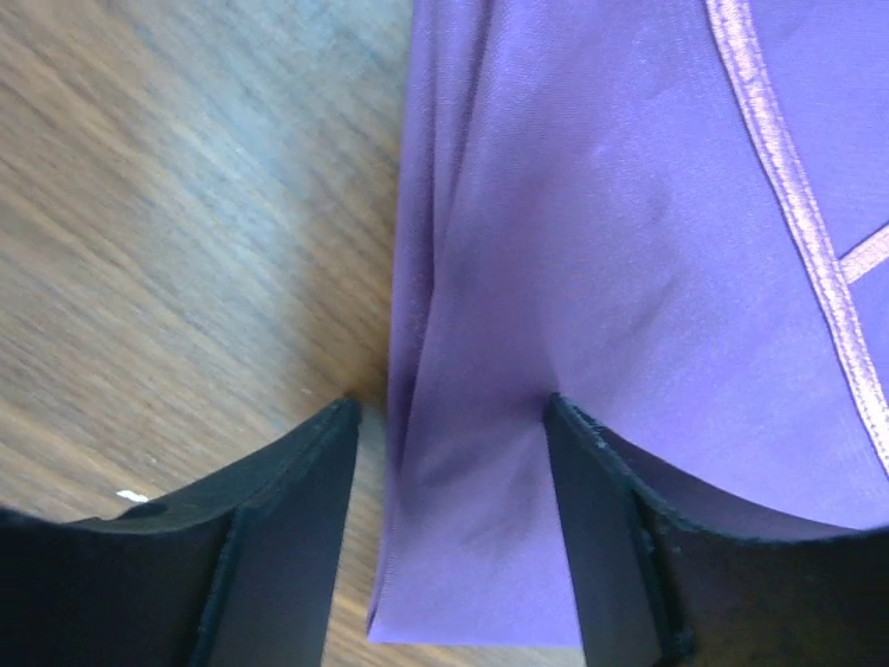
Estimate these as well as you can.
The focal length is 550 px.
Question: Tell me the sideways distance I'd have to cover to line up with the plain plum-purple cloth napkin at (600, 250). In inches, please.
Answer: About 1.4 inches to the right, I think.

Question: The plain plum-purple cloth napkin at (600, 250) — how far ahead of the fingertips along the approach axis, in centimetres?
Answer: About 2.1 centimetres, forward only.

